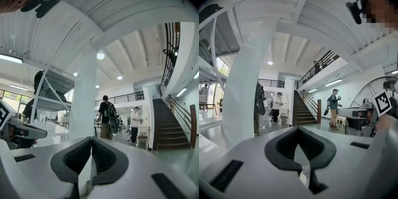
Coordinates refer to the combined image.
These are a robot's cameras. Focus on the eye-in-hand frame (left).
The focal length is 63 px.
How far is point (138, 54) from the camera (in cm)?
345.9
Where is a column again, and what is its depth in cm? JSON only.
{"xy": [83, 97], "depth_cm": 73.6}
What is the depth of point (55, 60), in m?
1.480
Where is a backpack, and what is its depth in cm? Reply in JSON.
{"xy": [111, 110], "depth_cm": 176.3}
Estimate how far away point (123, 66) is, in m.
4.849
